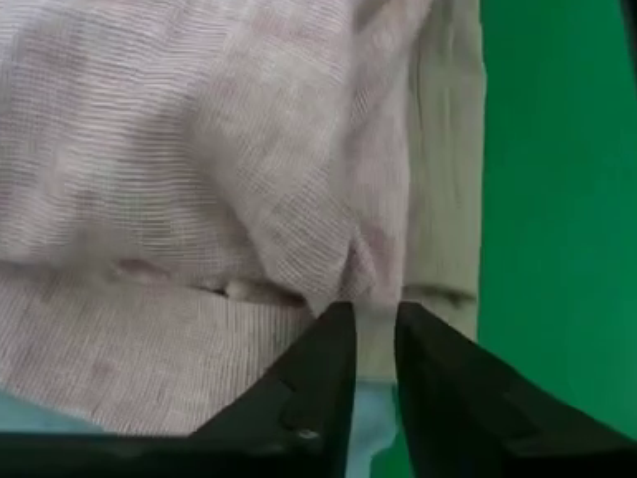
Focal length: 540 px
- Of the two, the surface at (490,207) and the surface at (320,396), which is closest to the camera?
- The surface at (320,396) is in front.
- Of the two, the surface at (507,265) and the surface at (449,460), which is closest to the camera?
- The surface at (449,460) is in front.
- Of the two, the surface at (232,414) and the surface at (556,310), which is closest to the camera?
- The surface at (232,414) is in front.
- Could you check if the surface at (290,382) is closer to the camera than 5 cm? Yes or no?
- no
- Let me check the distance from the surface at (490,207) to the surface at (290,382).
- Best guess: 19.7 cm.
